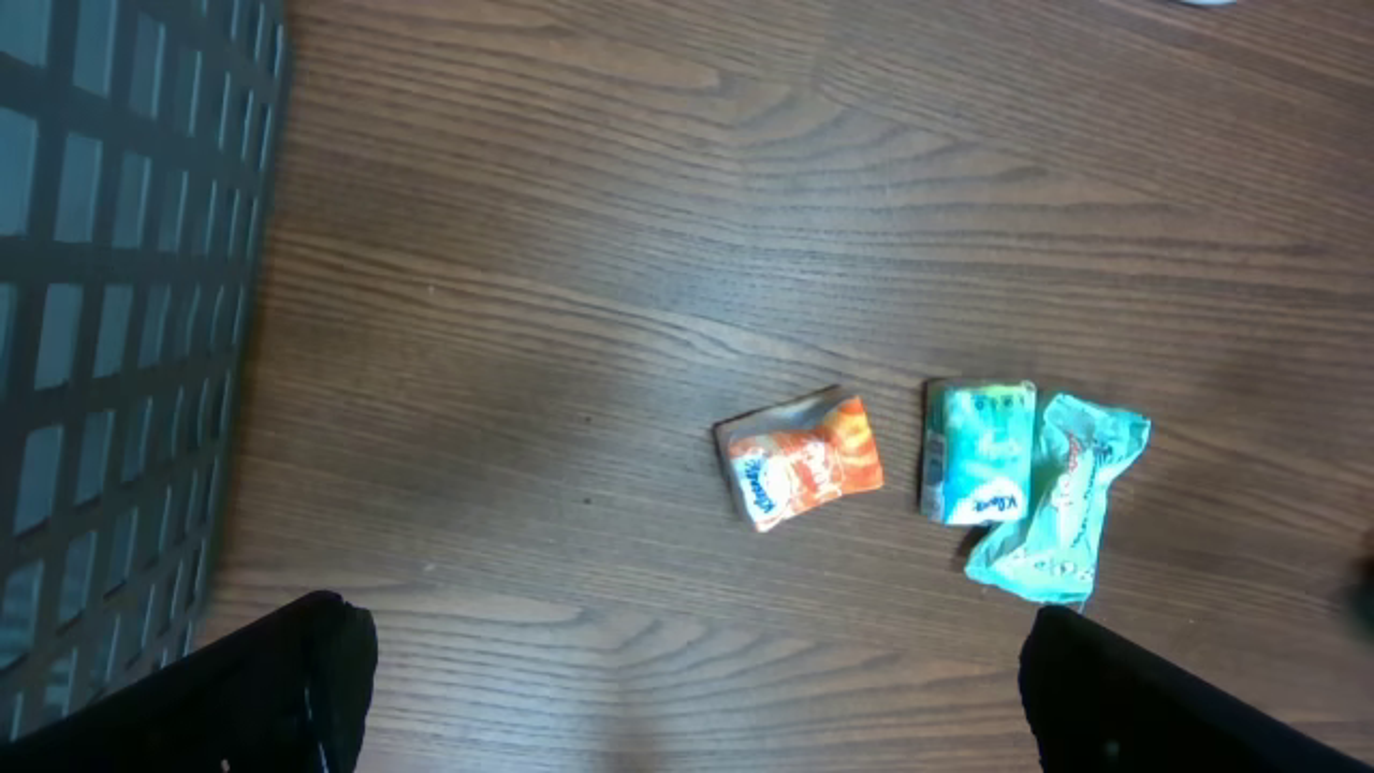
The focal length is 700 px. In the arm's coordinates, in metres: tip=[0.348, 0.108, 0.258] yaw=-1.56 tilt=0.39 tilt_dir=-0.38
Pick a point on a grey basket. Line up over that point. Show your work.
Grey basket: at (144, 84)
Spot straight below the gripper: (606, 401)
Offset right in the picture ≈ -0.131 m
Offset up in the picture ≈ 0.104 m
Picture right, in the arm's axes = (cos(yaw), sin(yaw)) = (cos(-1.56), sin(-1.56)) = (0.011, -1.000)
Picture up, in the arm's axes = (-sin(yaw), cos(yaw)) = (1.000, 0.011)
Move = offset right × picture right + offset up × picture up = -0.131 × (0.011, -1.000) + 0.104 × (1.000, 0.011) = (0.103, 0.132) m
New position = tip + move = (0.348, 0.108) + (0.103, 0.132) = (0.451, 0.240) m
Length of the move = √(0.103² + 0.132²) = 0.167 m
Lined up before moving (within 0.02 m)? 0.167 ≥ 0.02, so no
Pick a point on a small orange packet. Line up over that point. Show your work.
Small orange packet: at (799, 447)
Spot straight below the gripper: (606, 401)
Offset right in the picture ≈ 0.092 m
Offset up in the picture ≈ -0.019 m
Picture right, in the arm's axes = (cos(yaw), sin(yaw)) = (cos(-1.56), sin(-1.56)) = (0.011, -1.000)
Picture up, in the arm's axes = (-sin(yaw), cos(yaw)) = (1.000, 0.011)
Move = offset right × picture right + offset up × picture up = 0.092 × (0.011, -1.000) + (-0.019) × (1.000, 0.011) = (-0.018, -0.092) m
New position = tip + move = (0.348, 0.108) + (-0.018, -0.092) = (0.330, 0.016) m
Length of the move = √((-0.018)² + (-0.092)²) = 0.094 m
Lined up before moving (within 0.02 m)? 0.094 ≥ 0.02, so no
